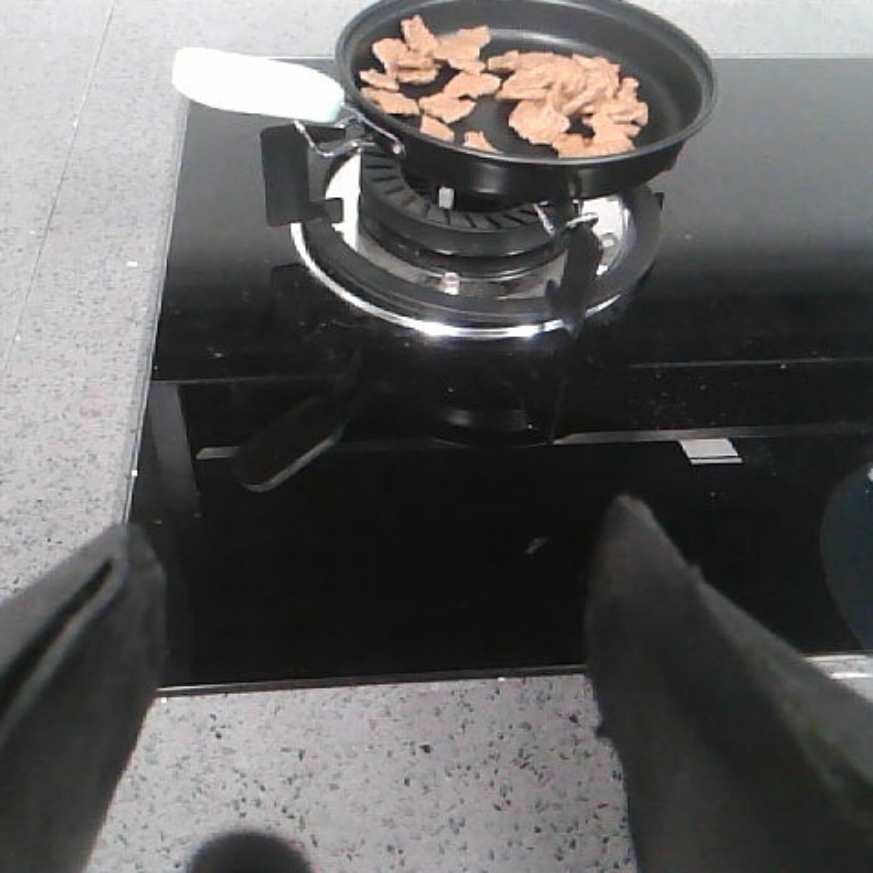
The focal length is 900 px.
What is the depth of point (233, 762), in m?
0.269
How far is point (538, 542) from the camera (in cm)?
32.4
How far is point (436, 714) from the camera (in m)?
0.281
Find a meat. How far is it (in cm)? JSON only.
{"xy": [451, 108], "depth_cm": 39.6}
